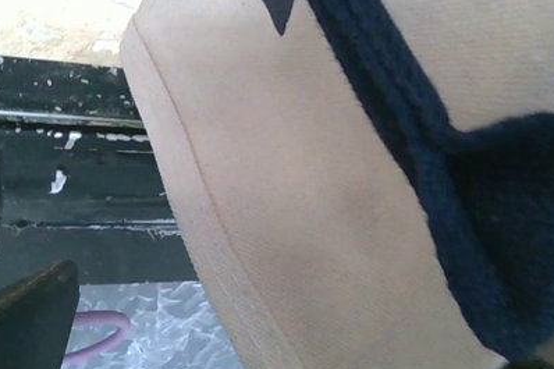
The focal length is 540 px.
**Tell me the sideways offset of the bag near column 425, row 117 relative to the end effector. Reply in plain English.**
The lateral offset of the bag from the gripper fingertips is 28 mm to the right.

